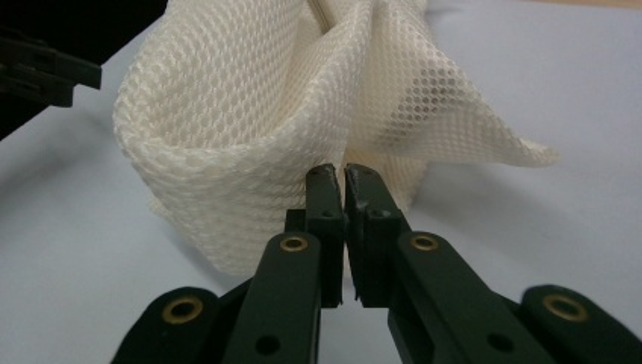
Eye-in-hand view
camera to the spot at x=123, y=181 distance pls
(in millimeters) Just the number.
325
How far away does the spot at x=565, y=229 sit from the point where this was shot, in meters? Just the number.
0.176
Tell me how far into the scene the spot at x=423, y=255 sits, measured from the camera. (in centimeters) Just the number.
6.8
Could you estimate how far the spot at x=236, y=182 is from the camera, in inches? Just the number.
3.9
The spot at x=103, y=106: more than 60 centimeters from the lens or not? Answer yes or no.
no
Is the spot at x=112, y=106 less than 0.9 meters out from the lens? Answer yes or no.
yes
